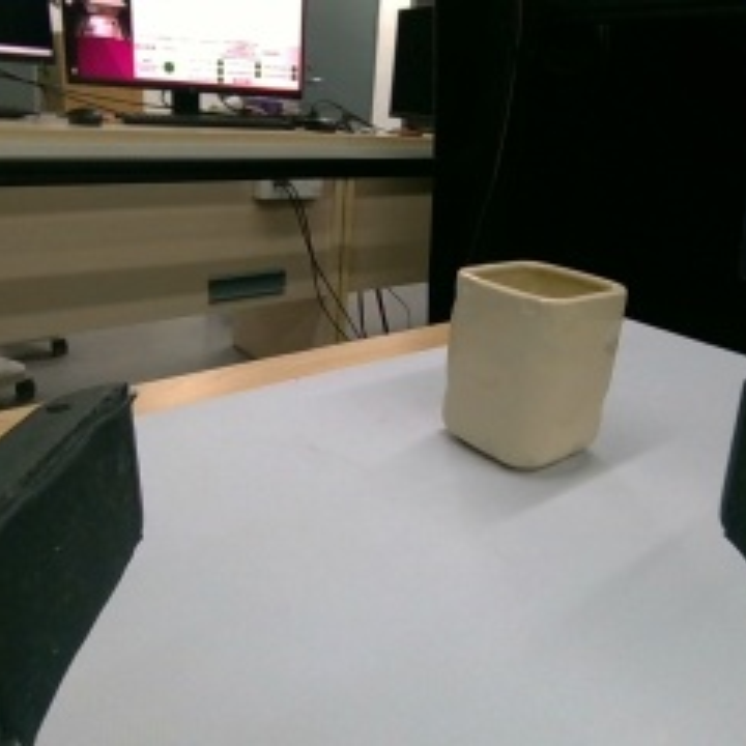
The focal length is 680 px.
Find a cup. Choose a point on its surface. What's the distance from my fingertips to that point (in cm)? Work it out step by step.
Where the fingertips would meet: at (415, 418), depth ≈ 11.4 cm
Cup: at (539, 312), depth ≈ 36.1 cm
Ahead = object depth − fingertip depth = 36.1 − 11.4 = 24.7 cm
Right of the fingertips ≈ 8.7 cm
Down from the fingertips ≈ -4.0 cm
Total distance = √(ahead² + right² + down²) = √(24.7² + 8.7² + (-4.0)²) = 26.5 cm
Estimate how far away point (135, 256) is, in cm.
148.1
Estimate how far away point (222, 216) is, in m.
1.566
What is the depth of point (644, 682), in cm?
25.6
